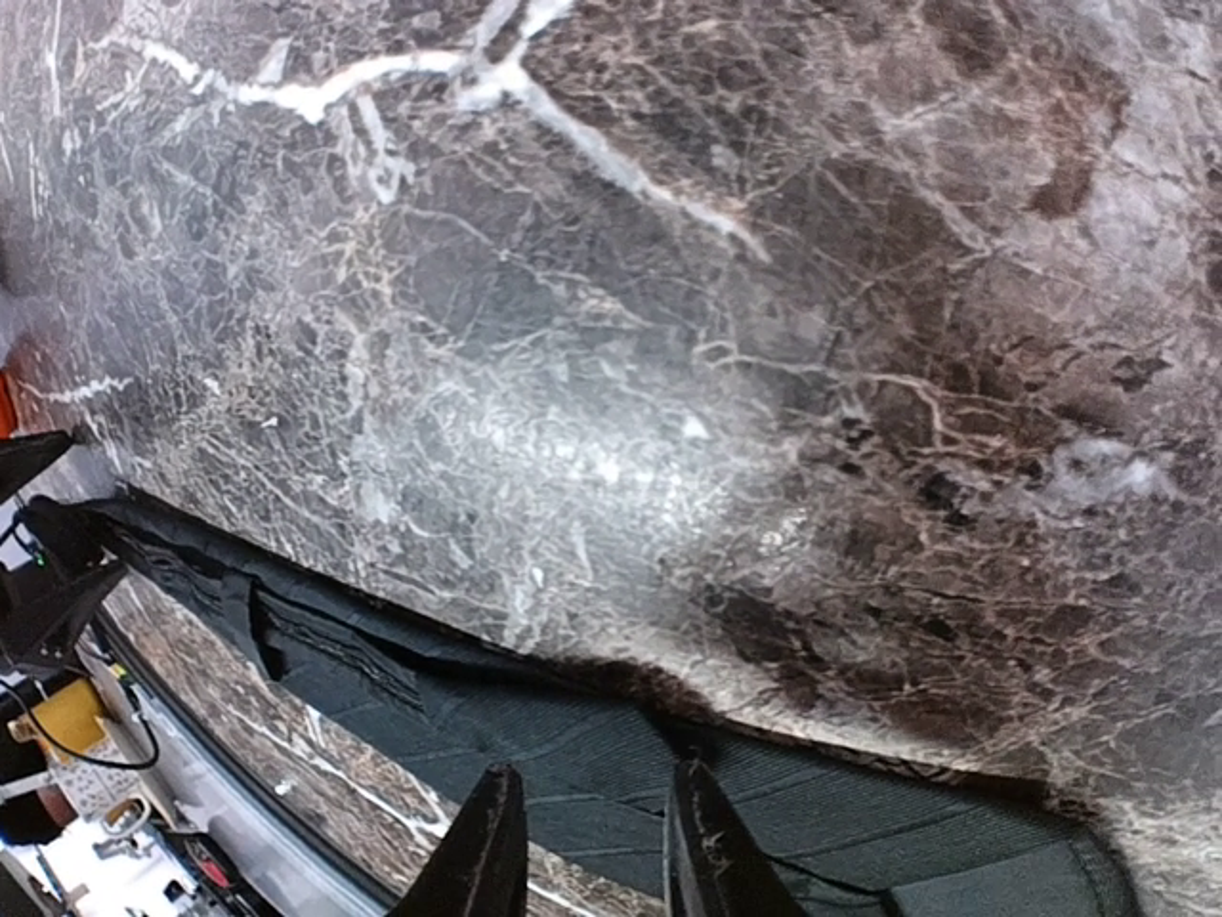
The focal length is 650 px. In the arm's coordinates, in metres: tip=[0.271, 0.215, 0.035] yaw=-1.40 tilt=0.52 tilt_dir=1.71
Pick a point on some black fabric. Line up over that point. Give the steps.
Black fabric: at (863, 841)
Going straight down, the gripper lands at: (665, 694)
Error right in the picture ≈ 0.044 m
Error up in the picture ≈ -0.021 m
Picture right, in the arm's axes = (cos(yaw), sin(yaw)) = (cos(-1.40), sin(-1.40)) = (0.170, -0.985)
Picture up, in the arm's axes = (-sin(yaw), cos(yaw)) = (0.985, 0.170)
Move = error right * picture right + error up * picture up = 0.044 * (0.170, -0.985) + (-0.021) * (0.985, 0.170) = (-0.013, -0.047) m
New position = tip + move = (0.271, 0.215) + (-0.013, -0.047) = (0.258, 0.168) m
Length of the move = sqrt((-0.013)^2 + (-0.047)^2) = 0.049 m
Lined up before the move (within 0.02 m)? 0.049 >= 0.02, so no
